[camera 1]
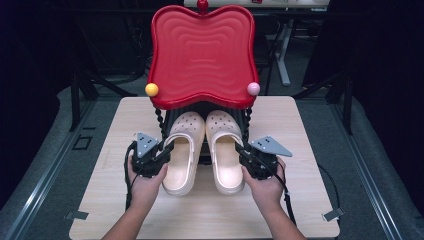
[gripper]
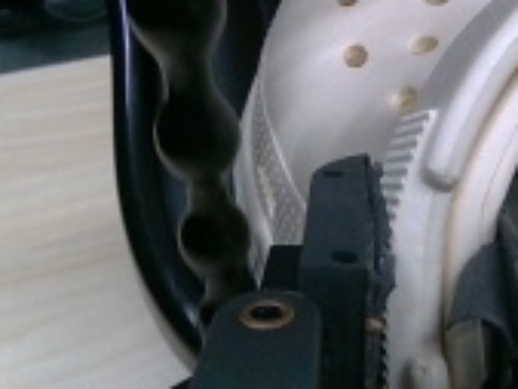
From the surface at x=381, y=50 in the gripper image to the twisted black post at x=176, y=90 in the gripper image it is 4.3 centimetres.
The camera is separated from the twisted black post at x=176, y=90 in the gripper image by 12.3 centimetres.
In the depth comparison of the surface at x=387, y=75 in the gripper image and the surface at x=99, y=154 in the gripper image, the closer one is the surface at x=387, y=75 in the gripper image.
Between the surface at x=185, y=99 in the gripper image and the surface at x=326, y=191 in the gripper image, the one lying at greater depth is the surface at x=185, y=99 in the gripper image.
